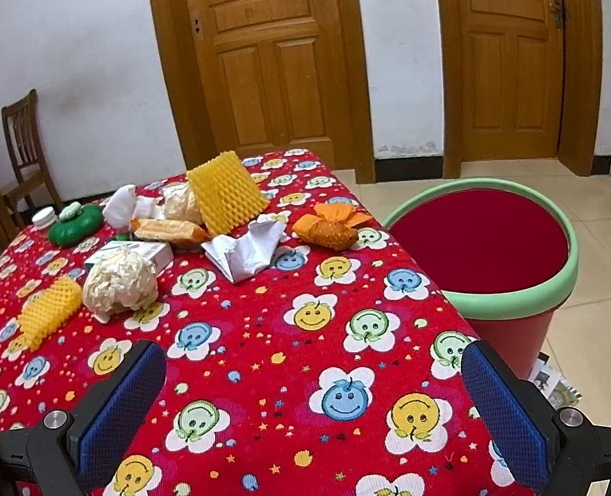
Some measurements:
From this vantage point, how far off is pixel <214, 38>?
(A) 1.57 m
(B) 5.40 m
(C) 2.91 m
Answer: A
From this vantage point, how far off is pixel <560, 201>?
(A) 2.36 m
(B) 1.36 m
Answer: B
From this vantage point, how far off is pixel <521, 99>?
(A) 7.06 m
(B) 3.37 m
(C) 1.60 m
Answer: C
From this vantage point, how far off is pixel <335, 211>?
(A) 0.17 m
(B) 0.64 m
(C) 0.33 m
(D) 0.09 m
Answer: C
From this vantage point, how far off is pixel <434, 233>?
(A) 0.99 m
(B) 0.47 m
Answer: B
